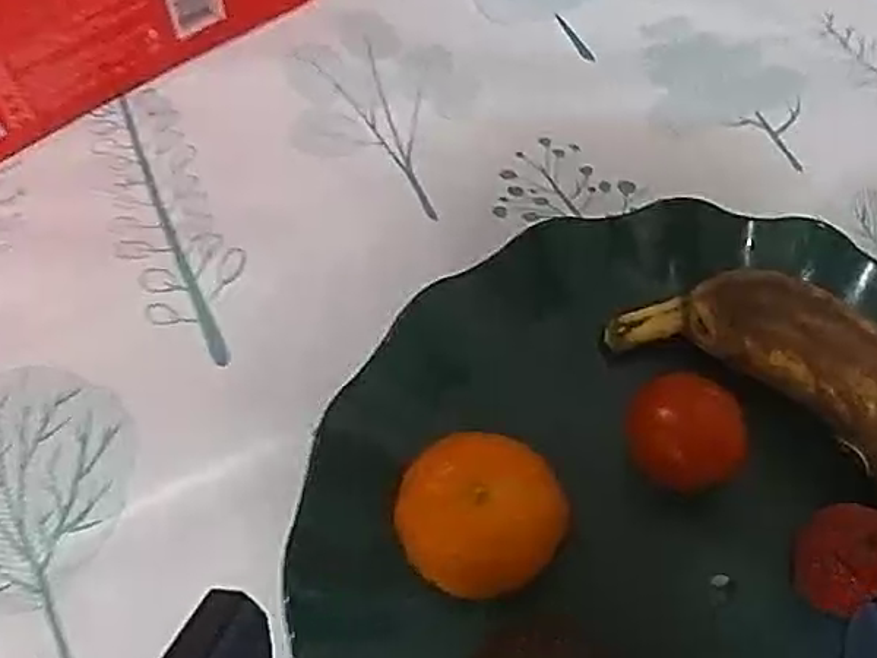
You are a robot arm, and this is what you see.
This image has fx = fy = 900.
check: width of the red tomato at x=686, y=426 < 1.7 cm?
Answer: no
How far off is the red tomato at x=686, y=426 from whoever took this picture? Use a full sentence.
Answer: From the lens, the red tomato at x=686, y=426 is about 25.5 cm away.
